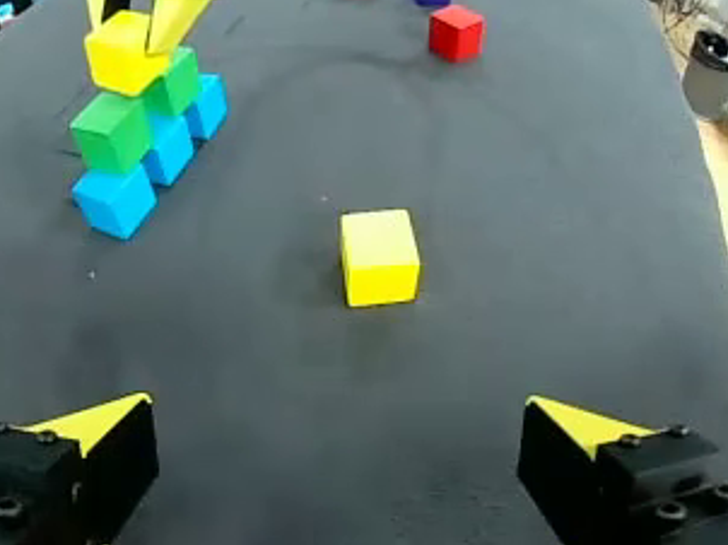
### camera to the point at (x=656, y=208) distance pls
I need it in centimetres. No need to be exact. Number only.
27

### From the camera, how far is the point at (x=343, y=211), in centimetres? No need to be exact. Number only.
26

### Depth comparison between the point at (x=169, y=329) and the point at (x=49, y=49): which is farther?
point at (x=49, y=49)

